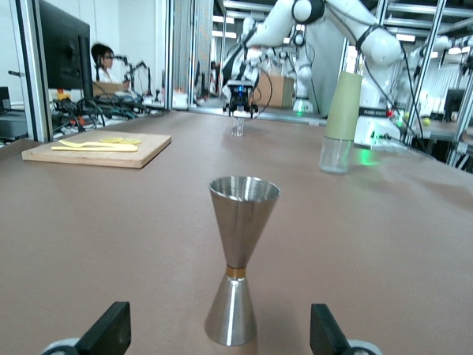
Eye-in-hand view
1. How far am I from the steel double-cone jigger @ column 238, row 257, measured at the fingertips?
I'd put it at 4.5 centimeters.
